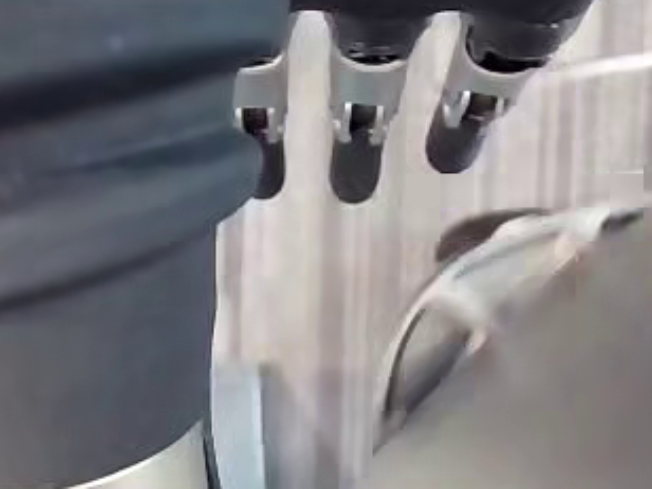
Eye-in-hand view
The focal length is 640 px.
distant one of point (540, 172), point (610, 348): Point (540, 172)
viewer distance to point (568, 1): 0.110 m
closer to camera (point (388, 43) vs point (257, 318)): Point (388, 43)
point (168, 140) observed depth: 0.059 m
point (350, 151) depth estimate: 0.199 m
